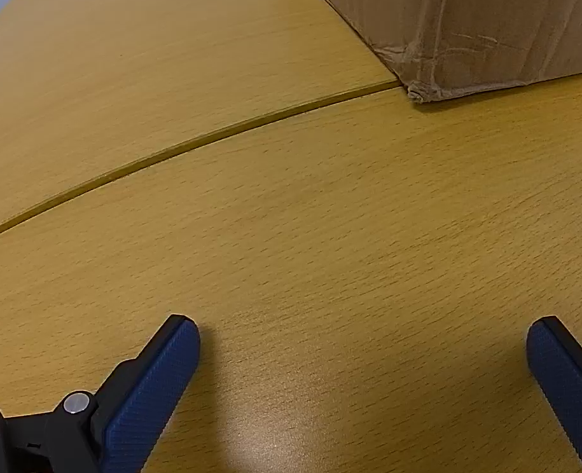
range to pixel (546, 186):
13.2 cm
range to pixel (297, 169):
15.3 cm
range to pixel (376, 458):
9.7 cm
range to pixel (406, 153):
14.9 cm
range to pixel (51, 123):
19.7 cm
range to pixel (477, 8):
11.2 cm
